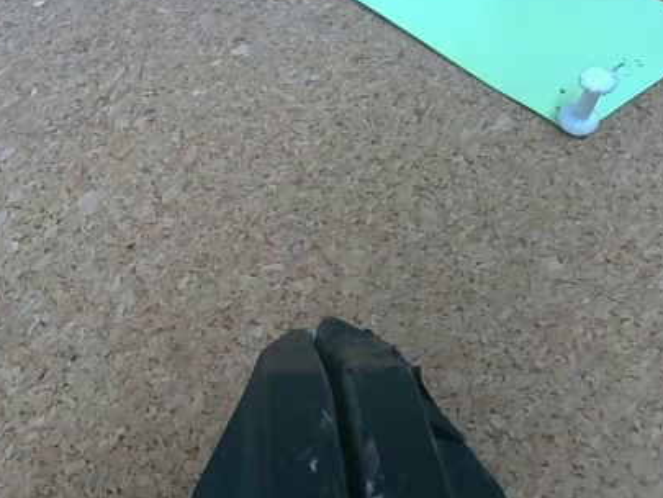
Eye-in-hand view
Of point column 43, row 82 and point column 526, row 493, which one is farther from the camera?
point column 43, row 82
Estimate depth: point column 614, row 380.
10.6 cm
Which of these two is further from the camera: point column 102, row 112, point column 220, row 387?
point column 102, row 112
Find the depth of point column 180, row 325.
11.0 cm
